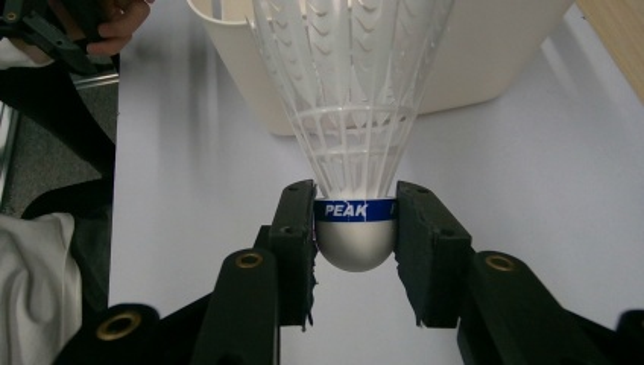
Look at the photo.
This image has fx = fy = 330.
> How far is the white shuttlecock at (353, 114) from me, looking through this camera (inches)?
3.3 in
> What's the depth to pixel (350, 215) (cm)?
9.0 cm
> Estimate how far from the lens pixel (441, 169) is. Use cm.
29.7 cm
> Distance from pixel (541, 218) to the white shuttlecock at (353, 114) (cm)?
26.4 cm
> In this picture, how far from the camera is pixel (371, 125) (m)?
0.084 m
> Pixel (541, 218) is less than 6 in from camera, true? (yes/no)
no
